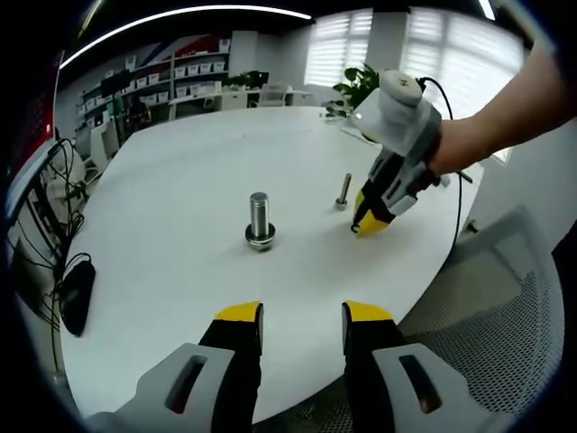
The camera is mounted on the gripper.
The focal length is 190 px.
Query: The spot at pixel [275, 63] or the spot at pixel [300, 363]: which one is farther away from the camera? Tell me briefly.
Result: Probably the spot at pixel [275, 63].
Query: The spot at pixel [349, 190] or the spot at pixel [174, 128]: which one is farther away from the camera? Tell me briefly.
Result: Probably the spot at pixel [174, 128].
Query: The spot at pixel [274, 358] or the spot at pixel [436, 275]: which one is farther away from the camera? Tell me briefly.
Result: Probably the spot at pixel [436, 275].
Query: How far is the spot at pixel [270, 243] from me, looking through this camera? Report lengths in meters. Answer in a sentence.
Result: Its depth is about 0.221 m.
